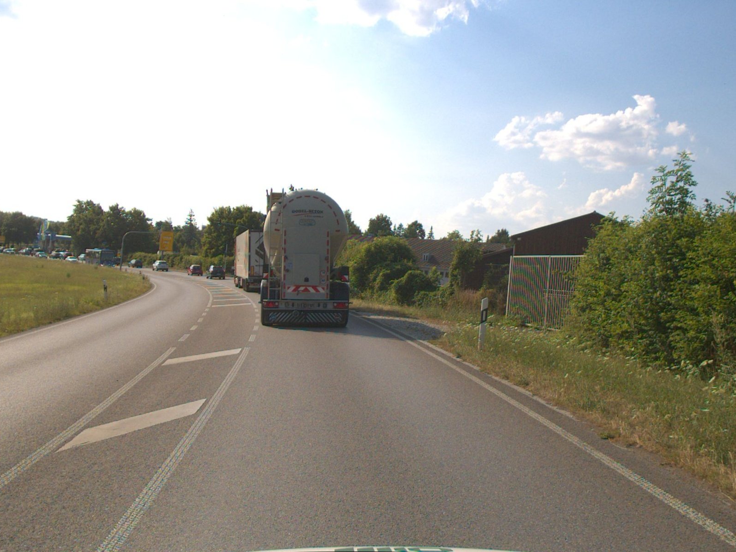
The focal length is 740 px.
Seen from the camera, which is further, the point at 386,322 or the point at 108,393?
the point at 386,322

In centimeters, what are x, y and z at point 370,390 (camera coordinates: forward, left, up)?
(990, -2, -145)

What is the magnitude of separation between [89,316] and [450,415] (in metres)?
19.4

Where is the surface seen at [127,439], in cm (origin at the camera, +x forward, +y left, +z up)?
(683, 222, -143)

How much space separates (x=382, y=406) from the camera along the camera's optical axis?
8598 millimetres

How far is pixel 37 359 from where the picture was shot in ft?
42.2

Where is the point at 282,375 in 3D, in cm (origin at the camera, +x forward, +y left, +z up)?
(1114, 128, -142)

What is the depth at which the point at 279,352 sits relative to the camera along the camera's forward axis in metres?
14.2

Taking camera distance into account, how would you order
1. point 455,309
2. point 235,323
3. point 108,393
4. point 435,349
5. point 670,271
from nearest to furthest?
point 108,393
point 670,271
point 435,349
point 235,323
point 455,309

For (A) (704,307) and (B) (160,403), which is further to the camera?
(A) (704,307)

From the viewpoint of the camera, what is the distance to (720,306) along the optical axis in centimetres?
1142

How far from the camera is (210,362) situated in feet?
40.9

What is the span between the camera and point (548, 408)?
343 inches

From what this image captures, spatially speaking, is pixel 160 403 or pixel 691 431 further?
pixel 160 403

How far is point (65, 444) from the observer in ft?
21.3

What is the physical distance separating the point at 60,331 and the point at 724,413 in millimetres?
16215

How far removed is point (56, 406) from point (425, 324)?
55.5 feet

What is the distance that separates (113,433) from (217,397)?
2209mm

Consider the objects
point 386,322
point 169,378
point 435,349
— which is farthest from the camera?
point 386,322

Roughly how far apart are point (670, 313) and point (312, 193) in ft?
36.2

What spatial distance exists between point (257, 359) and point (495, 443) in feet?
22.4

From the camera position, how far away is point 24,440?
6623 mm

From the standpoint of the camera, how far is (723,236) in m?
11.9
